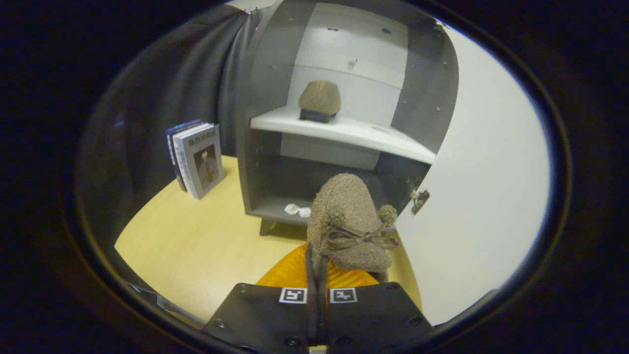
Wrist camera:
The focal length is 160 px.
Answer this for the image: the pale wooden floor at pixel column 196, row 241 closer to the camera than the point at column 353, row 73? Yes or no? yes
Taking depth into account, what's the distance between the grey shoe cabinet at pixel column 265, row 147 and the metal hinge at pixel column 419, row 199? about 35.1 centimetres
Which is at less depth: the metal hinge at pixel column 419, row 199 or the grey shoe cabinet at pixel column 265, row 147? the metal hinge
From where the camera stands, is the point at column 275, row 153 or the point at column 202, row 251 closer? the point at column 202, row 251
Estimate the distance from the camera to the point at column 309, row 159. about 56.6 centimetres
What is the distance between the camera and the point at column 260, row 117? about 22.9 centimetres
depth from camera for the point at column 273, row 87 about 26.5 centimetres
What's the camera depth reading for the point at column 248, row 151? about 24.8 centimetres
